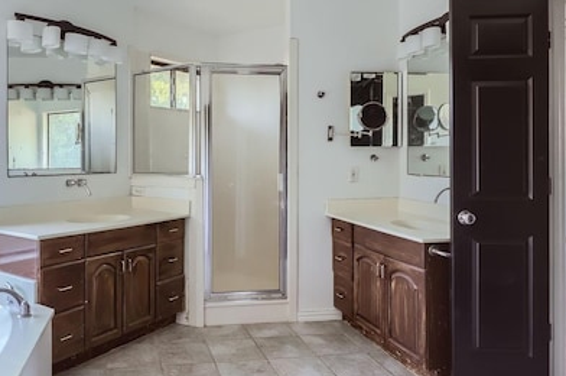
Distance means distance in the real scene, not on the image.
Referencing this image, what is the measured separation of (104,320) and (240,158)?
5.47ft

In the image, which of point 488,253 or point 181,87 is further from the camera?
point 181,87

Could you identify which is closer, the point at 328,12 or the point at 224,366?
the point at 224,366

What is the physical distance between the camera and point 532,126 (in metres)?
2.56

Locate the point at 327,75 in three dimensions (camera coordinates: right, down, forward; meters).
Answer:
(0.33, -0.88, 3.63)

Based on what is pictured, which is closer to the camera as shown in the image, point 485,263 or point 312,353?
point 485,263

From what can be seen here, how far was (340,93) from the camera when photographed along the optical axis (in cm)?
367

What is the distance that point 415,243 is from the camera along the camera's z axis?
2.77 m

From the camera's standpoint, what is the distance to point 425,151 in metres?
3.56

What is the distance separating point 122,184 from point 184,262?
80 cm

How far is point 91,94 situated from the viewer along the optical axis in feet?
10.9

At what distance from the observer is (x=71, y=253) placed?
261 cm

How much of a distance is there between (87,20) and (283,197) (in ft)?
6.57

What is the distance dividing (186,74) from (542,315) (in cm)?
274

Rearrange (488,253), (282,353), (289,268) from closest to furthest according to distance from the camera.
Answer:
(488,253) < (282,353) < (289,268)

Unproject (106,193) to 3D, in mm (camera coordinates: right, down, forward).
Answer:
(-1375, 39, 3446)

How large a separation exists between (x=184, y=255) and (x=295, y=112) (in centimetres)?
139

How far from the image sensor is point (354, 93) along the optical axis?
144 inches

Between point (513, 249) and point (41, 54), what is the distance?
3.10 m

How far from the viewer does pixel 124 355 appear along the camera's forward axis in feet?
9.58

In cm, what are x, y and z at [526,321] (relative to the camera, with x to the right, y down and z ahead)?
(123, 68, 263)

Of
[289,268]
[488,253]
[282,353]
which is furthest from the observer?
[289,268]

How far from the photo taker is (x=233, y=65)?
358 cm
